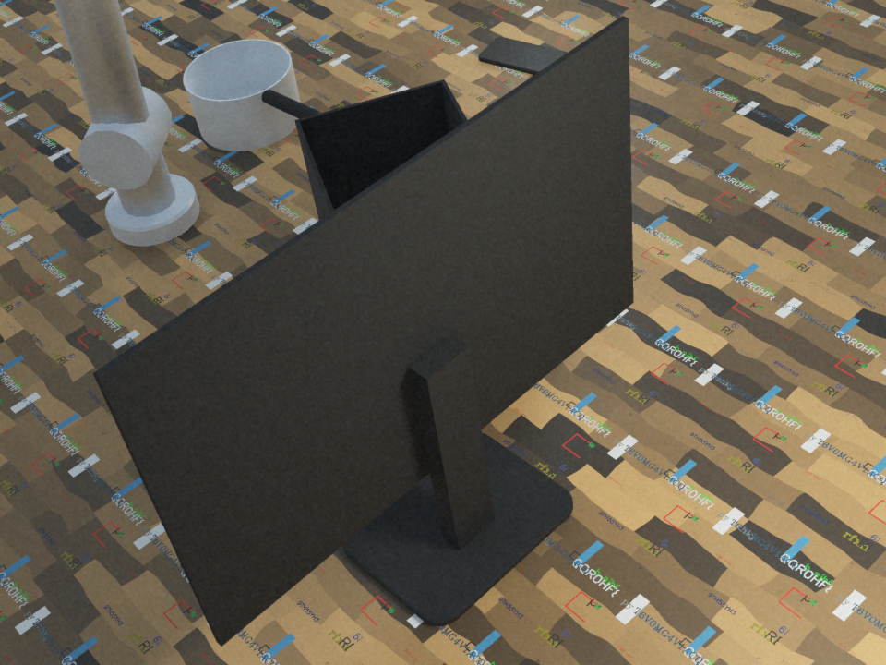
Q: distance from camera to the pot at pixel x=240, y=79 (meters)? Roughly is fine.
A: 2.0 metres
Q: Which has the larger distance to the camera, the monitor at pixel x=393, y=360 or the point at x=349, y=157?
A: The point at x=349, y=157
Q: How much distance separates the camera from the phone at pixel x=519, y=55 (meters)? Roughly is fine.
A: 2.0 metres
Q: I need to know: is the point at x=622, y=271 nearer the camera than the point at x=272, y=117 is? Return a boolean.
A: True
